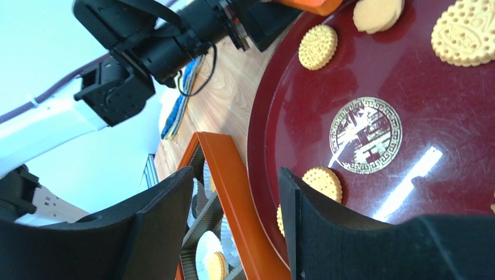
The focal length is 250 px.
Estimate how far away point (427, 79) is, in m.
0.192
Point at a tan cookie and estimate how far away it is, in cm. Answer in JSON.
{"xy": [320, 178], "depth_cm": 24.8}
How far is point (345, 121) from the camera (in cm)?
24.6
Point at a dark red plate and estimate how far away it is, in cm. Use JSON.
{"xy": [384, 116], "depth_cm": 21.6}
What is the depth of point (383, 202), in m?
0.208
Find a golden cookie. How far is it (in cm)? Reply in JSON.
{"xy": [319, 43], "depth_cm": 27.0}
